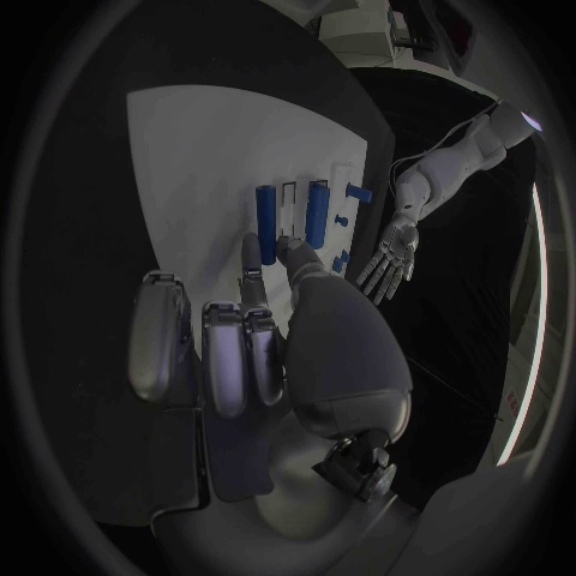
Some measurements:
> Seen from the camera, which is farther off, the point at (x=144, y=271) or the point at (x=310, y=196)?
The point at (x=310, y=196)
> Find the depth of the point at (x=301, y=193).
About 169 millimeters
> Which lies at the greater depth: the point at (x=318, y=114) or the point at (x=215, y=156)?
The point at (x=318, y=114)
